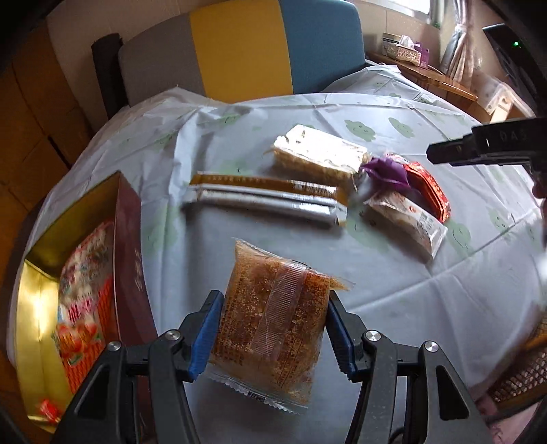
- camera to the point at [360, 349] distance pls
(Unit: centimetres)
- 6.7 centimetres
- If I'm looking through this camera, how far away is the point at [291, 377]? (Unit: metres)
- 0.082 metres
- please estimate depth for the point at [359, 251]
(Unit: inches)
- 6.7 inches
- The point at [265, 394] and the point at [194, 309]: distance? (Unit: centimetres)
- 9.7 centimetres
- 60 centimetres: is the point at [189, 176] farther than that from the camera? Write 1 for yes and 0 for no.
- 0
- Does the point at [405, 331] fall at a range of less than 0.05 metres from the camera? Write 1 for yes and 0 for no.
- 0
